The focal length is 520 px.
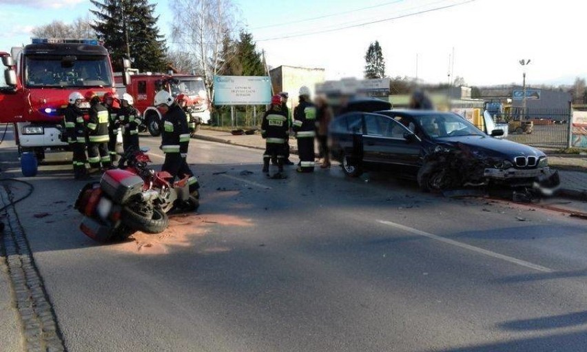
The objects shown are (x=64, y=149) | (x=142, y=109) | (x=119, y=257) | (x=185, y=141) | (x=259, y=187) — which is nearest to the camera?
(x=119, y=257)

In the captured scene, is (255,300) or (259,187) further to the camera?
(259,187)

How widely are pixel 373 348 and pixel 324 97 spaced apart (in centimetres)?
240

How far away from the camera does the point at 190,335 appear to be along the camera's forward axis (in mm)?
4141

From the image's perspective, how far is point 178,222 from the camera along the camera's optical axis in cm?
796

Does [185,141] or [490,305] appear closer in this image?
[490,305]

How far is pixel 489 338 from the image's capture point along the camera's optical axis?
4.01m

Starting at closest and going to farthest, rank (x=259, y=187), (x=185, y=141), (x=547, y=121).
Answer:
1. (x=185, y=141)
2. (x=259, y=187)
3. (x=547, y=121)

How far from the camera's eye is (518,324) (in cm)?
426

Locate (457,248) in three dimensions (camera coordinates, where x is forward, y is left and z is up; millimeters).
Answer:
(6418, -2017, -888)

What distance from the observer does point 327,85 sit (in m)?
2.13

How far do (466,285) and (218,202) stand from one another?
17.5ft

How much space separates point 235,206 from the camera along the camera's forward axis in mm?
9141

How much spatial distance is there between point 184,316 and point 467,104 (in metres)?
3.25

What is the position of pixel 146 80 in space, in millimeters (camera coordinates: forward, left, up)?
(25156, 7076, 4607)

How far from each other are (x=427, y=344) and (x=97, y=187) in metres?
4.98

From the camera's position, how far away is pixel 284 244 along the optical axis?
22.1 ft

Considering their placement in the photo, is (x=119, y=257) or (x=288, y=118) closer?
(x=119, y=257)

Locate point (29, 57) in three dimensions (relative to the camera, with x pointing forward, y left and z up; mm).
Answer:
(13188, 6645, 2988)

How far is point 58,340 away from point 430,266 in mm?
3729

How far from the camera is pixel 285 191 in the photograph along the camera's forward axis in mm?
10375

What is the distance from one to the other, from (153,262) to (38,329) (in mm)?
1796

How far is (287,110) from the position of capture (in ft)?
35.9
